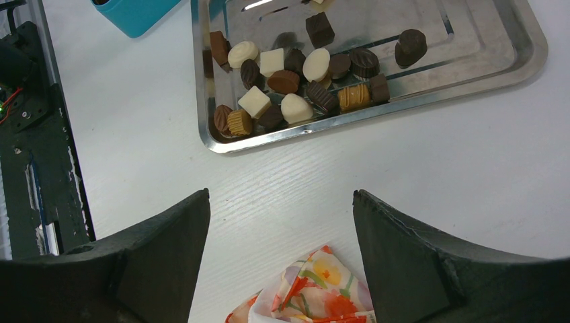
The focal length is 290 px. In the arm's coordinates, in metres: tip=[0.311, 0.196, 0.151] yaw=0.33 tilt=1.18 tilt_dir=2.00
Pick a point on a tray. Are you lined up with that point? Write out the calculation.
Tray: pixel (487, 45)
Going straight down, the gripper lands at: (318, 219)
Error right in the picture ≈ 0.173 m
Error up in the picture ≈ 0.162 m
Picture right, in the arm's axes = (cos(yaw), sin(yaw)) = (cos(0.33), sin(0.33)) = (0.946, 0.324)
Picture up, in the arm's axes = (-sin(yaw), cos(yaw)) = (-0.324, 0.946)
Move = error right × picture right + error up × picture up = 0.173 × (0.946, 0.324) + 0.162 × (-0.324, 0.946) = (0.111, 0.209) m
Target = tip + move = (0.311, 0.196) + (0.111, 0.209) = (0.422, 0.405) m
Distance to move = √(0.111² + 0.209²) = 0.237 m
Lined up (within 0.02 m)? 0.237 ≥ 0.02, so no
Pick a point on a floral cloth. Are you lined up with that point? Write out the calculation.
Floral cloth: pixel (321, 295)
Going straight down, the gripper lands at: (318, 219)
Error right in the picture ≈ 0.003 m
Error up in the picture ≈ -0.068 m
Picture right, in the arm's axes = (cos(yaw), sin(yaw)) = (cos(0.33), sin(0.33)) = (0.946, 0.324)
Picture up, in the arm's axes = (-sin(yaw), cos(yaw)) = (-0.324, 0.946)
Move = error right × picture right + error up × picture up = 0.003 × (0.946, 0.324) + (-0.068) × (-0.324, 0.946) = (0.025, -0.063) m
Target = tip + move = (0.311, 0.196) + (0.025, -0.063) = (0.336, 0.133) m
Distance to move = √(0.025² + (-0.063)²) = 0.068 m
Lined up (within 0.02 m)? 0.068 ≥ 0.02, so no
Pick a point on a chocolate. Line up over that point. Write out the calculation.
Chocolate: pixel (317, 25)
Going straight down, the gripper lands at: (318, 219)
Error right in the picture ≈ 0.009 m
Error up in the picture ≈ 0.209 m
Picture right, in the arm's axes = (cos(yaw), sin(yaw)) = (cos(0.33), sin(0.33)) = (0.946, 0.324)
Picture up, in the arm's axes = (-sin(yaw), cos(yaw)) = (-0.324, 0.946)
Move = error right × picture right + error up × picture up = 0.009 × (0.946, 0.324) + 0.209 × (-0.324, 0.946) = (-0.059, 0.201) m
Target = tip + move = (0.311, 0.196) + (-0.059, 0.201) = (0.252, 0.397) m
Distance to move = √((-0.059)² + 0.201²) = 0.209 m
Lined up already (within 0.02 m)? 0.209 ≥ 0.02, so no
